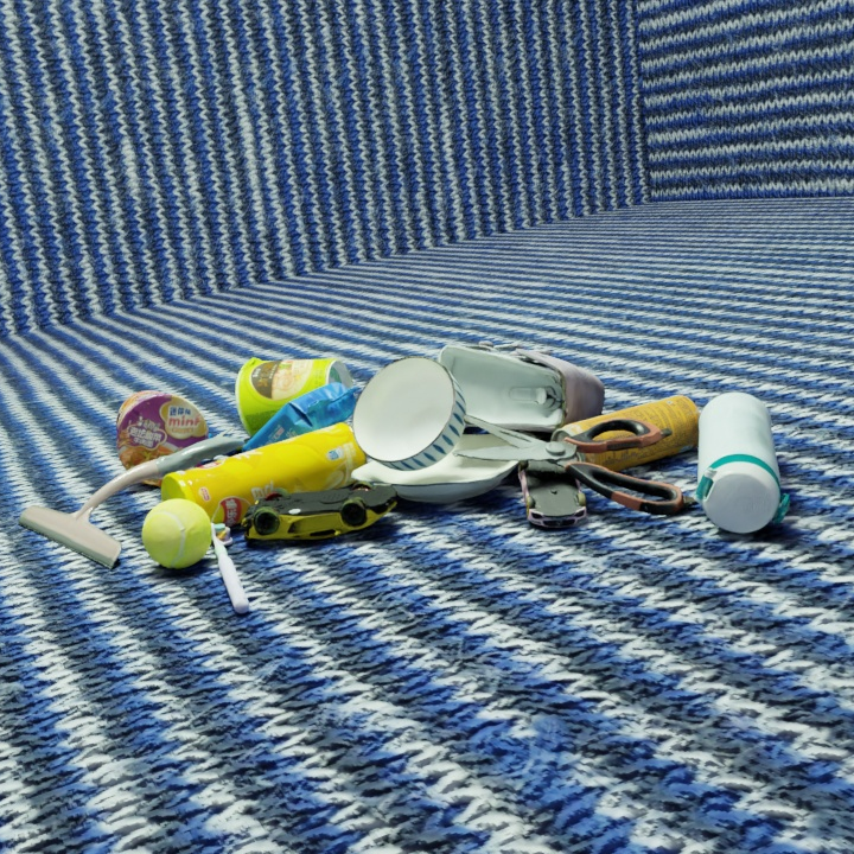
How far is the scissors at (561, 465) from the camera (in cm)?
100.2
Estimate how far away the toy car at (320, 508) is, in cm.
104.5
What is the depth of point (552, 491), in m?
0.99
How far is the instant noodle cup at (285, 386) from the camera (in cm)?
137.7
